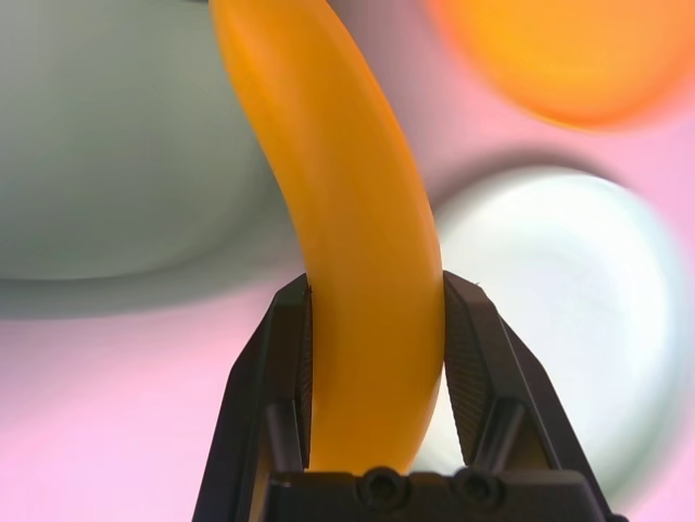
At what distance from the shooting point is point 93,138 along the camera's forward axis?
18.6 cm

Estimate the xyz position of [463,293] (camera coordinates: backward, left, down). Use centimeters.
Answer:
(-10.9, -3.1, 0.8)

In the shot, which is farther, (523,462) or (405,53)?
(405,53)

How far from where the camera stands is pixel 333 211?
105 millimetres

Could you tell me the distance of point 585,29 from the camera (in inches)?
8.85

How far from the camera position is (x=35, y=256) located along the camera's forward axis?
7.34 inches

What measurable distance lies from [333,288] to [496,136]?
0.525ft

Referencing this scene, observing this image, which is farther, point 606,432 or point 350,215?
point 606,432

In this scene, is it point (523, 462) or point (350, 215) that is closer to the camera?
point (523, 462)

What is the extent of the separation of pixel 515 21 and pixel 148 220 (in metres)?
0.21

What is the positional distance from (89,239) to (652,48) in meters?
0.31

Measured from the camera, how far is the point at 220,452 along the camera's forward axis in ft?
0.23

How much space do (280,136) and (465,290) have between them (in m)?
0.06

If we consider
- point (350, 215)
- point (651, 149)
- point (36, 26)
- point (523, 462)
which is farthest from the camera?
point (651, 149)

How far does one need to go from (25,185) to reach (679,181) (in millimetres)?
342

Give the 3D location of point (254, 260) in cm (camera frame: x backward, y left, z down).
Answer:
(-20.6, 4.2, 0.0)

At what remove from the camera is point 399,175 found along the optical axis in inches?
4.18

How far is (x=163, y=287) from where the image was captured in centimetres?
19.9

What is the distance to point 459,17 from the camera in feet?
0.70

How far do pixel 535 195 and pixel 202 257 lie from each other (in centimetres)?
17.0

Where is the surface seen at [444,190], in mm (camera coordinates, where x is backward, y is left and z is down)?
(-222, -53, -36)

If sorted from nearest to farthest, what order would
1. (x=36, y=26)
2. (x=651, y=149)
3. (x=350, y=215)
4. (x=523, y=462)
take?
(x=523, y=462) → (x=350, y=215) → (x=36, y=26) → (x=651, y=149)

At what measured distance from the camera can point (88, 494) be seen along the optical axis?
202 mm
